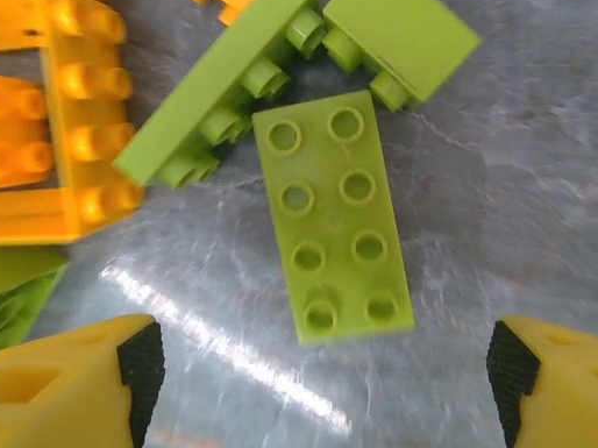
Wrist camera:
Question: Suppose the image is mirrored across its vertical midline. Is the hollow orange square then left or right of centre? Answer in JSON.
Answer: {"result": "right"}

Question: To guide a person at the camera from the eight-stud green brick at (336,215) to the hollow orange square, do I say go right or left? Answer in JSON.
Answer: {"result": "left"}

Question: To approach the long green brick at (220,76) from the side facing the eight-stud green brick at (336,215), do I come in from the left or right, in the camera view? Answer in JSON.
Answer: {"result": "right"}

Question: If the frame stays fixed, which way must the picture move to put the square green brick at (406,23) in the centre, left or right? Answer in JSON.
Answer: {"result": "left"}

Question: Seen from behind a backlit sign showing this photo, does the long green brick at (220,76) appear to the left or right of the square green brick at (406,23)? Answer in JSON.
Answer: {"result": "right"}

